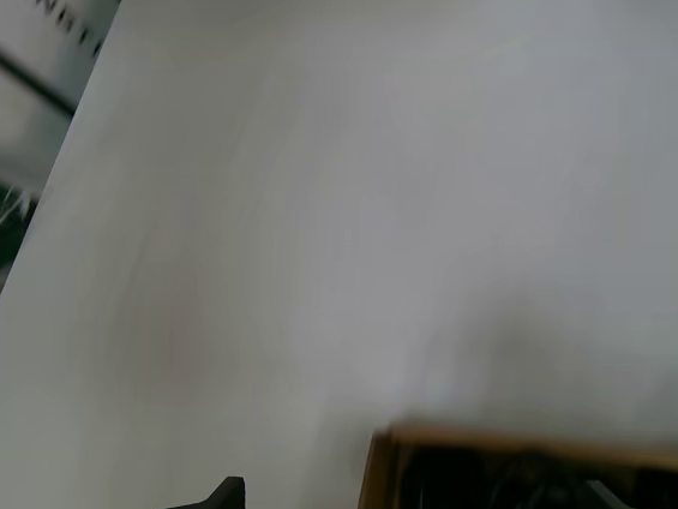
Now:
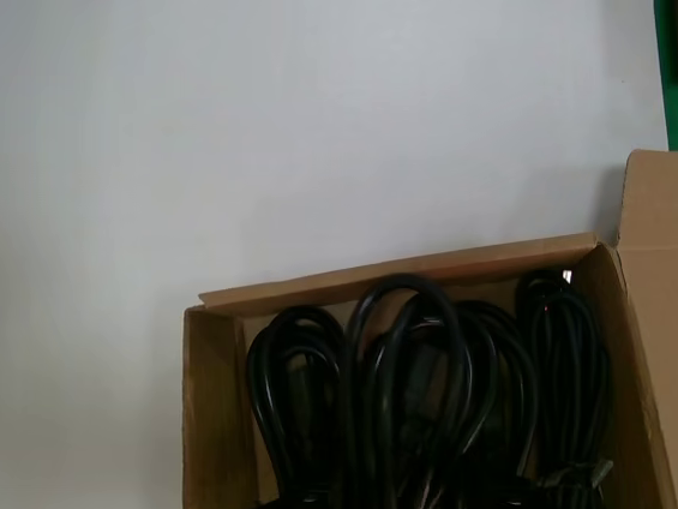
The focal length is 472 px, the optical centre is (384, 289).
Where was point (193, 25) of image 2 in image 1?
[408, 183]
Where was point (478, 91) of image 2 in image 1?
[637, 291]
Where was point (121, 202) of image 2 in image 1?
[323, 313]
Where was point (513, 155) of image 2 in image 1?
[658, 353]
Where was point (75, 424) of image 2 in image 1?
[250, 485]
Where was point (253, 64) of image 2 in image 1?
[450, 225]
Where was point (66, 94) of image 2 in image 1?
[298, 217]
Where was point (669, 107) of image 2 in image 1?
out of view
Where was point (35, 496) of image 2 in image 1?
out of view
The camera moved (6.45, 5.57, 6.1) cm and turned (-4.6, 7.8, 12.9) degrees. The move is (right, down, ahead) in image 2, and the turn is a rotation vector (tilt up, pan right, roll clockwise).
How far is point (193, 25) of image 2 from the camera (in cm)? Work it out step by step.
Same point in image 1: (408, 183)
Lens distortion: small
With the camera's turn undone = (408, 183) rotated by (4.6, -7.8, -12.9) degrees = (315, 146)
Parallax in x = 315 − 193 = 122 px
Pixels from centre = 315 − 384 = -69 px
Depth = (focal length × move right − pixels from centre × move ahead) ÷ parallax = (472 × 6.45 − (-69) × 6.1) ÷ 122 = (3044.4 − (-420.9)) ÷ 122 = 3465.3 ÷ 122 = 28.4 cm
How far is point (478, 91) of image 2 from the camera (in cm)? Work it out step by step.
Same point in image 1: (637, 291)
Lens distortion: small
With the camera's turn undone = (637, 291) rotated by (4.6, -7.8, -12.9) degrees = (552, 208)
Parallax in y = 208 − 91 = 117 px
Pixels from centre = 208 − 289 = -81 px
Depth = (focal length × move down − pixels from centre × move ahead) ÷ parallax = (472 × 5.57 − (-81) × 6.1) ÷ 117 = (2629.04 − (-494.1)) ÷ 117 = 3123.14 ÷ 117 = 26.7 cm
